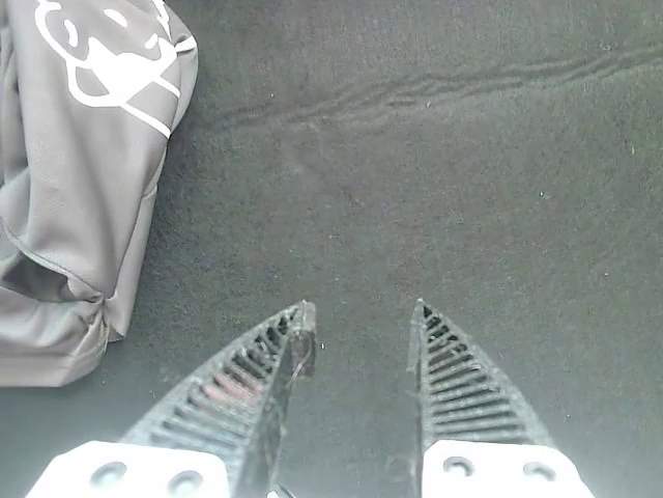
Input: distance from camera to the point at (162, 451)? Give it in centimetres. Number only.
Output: 7.9
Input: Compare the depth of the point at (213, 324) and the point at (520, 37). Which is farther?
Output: point at (520, 37)
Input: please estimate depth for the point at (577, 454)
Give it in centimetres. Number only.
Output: 30.9
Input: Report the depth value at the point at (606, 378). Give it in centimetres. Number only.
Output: 31.7
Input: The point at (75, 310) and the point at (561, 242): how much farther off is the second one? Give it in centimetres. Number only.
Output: 7.9
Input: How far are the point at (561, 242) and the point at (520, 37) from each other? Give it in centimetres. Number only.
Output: 14.4
